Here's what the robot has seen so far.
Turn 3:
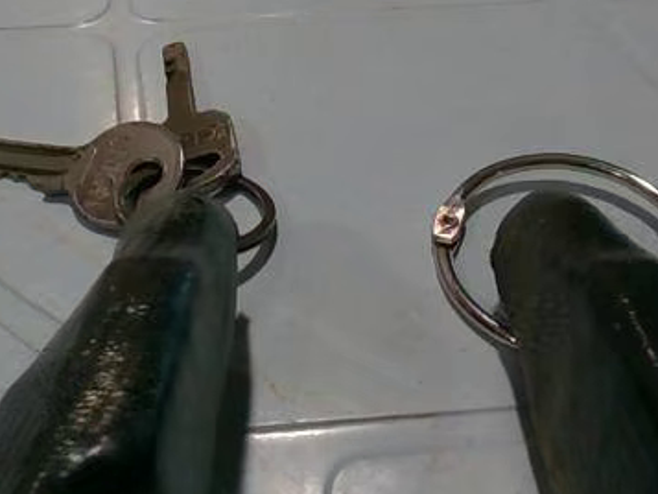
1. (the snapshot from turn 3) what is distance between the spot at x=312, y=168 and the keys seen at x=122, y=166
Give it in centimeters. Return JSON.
{"answer_cm": 3.5}
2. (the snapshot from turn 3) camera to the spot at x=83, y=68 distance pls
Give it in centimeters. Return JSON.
{"answer_cm": 16.5}
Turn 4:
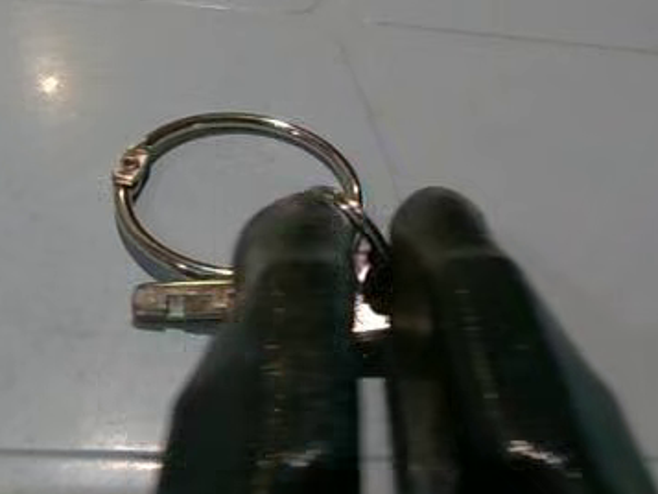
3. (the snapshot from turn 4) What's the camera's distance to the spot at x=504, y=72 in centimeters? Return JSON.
{"answer_cm": 16.7}
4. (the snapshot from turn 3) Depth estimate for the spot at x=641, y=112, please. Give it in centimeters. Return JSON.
{"answer_cm": 15.3}
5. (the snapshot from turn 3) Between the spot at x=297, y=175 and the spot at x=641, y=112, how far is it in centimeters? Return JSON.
{"answer_cm": 7.4}
